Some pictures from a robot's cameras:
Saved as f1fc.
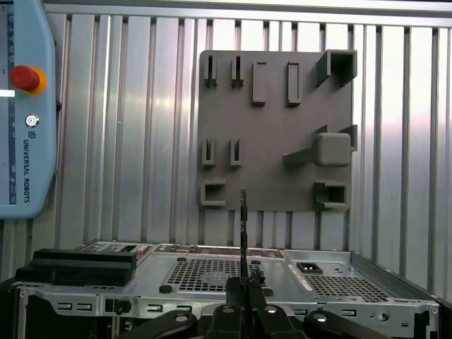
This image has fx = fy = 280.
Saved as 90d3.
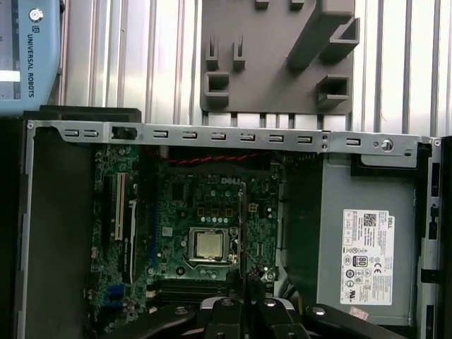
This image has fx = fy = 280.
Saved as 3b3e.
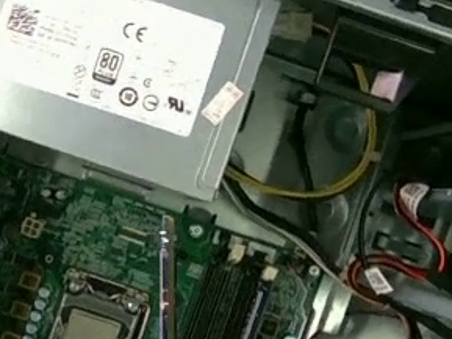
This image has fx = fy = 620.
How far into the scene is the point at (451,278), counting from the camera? ~30.3 cm
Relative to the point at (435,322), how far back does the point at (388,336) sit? ~8.1 cm
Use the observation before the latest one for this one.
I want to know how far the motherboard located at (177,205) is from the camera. ~36.8 cm
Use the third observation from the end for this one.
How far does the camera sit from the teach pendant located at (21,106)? ~34.6 cm
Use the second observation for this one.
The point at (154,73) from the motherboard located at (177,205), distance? ~18.2 cm
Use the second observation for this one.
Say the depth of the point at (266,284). ~36.7 cm
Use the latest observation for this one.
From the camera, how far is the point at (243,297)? ~35.8 cm
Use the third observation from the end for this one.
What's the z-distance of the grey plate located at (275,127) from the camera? ~37.7 cm
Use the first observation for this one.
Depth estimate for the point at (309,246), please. ~37.9 cm
